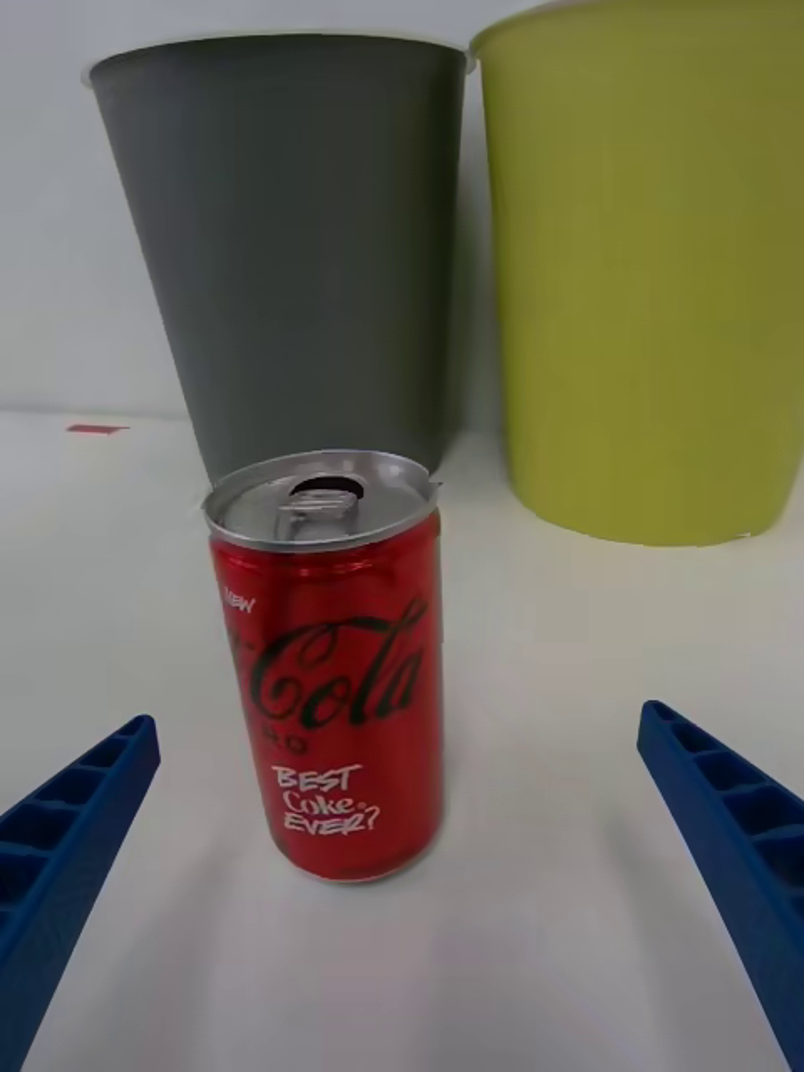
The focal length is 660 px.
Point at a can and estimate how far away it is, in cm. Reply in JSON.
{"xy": [330, 597], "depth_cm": 12.6}
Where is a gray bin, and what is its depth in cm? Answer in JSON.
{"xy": [297, 240], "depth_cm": 30.9}
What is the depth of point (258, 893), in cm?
17.0
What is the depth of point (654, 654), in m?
0.25
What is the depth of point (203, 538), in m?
0.36
